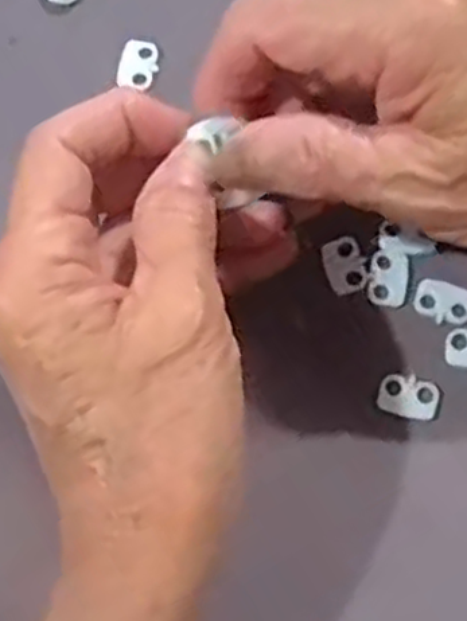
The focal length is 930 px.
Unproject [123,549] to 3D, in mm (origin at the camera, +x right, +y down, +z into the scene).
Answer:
(-26, 56, 213)

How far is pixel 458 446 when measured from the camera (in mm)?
293

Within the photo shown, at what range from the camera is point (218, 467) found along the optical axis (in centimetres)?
21.8

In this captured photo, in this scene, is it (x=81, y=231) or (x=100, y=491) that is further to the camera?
(x=81, y=231)

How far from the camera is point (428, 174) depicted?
0.788 ft

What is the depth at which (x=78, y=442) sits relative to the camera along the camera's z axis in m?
0.22

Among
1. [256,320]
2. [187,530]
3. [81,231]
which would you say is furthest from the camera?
[256,320]

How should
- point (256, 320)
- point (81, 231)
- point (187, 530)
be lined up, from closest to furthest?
point (187, 530) → point (81, 231) → point (256, 320)

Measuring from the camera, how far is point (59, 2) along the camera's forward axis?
337 mm

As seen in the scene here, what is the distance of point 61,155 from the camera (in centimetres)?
23.9

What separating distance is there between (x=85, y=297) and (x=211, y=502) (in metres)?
0.06

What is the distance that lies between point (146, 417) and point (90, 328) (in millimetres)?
25

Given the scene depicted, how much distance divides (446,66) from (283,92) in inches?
2.12

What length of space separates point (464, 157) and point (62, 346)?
0.11 metres

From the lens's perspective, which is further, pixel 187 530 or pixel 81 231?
pixel 81 231

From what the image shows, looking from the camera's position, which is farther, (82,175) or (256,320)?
(256,320)

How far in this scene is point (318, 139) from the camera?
9.72 inches

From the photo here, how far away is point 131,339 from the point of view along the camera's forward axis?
0.22 meters

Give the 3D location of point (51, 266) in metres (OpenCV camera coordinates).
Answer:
(-0.044, -0.010, 0.225)

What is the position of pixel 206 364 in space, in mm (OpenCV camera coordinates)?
(-7, 13, 224)

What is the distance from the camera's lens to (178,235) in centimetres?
23.5

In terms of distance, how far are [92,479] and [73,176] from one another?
0.08 meters
